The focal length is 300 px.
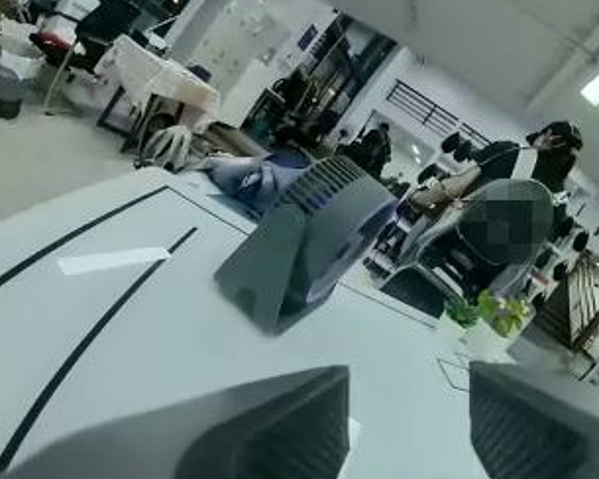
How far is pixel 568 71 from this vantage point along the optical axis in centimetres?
155.6

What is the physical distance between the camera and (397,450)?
0.770ft

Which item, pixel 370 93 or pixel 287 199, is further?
pixel 370 93

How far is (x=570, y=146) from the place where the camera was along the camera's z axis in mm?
772

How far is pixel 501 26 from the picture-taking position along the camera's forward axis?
6.420 feet

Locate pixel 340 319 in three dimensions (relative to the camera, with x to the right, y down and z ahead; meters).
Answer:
(0.052, 0.108, 0.398)

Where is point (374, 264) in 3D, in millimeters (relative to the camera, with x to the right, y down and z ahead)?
(813, 281, 3249)

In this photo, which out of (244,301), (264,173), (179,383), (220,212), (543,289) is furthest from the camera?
(543,289)

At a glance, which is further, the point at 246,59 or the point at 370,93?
the point at 370,93

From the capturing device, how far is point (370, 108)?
4.634 m

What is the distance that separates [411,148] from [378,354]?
4755mm

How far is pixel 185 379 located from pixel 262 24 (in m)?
4.420

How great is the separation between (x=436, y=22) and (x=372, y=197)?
12.456 feet

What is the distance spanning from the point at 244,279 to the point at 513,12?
3028 millimetres

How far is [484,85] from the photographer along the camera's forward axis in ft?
9.607

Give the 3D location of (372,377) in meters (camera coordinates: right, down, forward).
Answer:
(0.074, 0.159, 0.316)

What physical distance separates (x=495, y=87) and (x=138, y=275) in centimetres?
408.6

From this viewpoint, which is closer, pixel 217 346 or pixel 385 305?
pixel 217 346

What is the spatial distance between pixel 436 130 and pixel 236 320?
491.1 centimetres

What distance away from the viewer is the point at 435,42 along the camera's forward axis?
123.40 inches

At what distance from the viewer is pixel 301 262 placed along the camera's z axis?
280 millimetres

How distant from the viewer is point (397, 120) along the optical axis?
4.503 meters

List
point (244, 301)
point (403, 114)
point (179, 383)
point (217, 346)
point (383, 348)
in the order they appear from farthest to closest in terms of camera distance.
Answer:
point (403, 114) → point (383, 348) → point (244, 301) → point (217, 346) → point (179, 383)
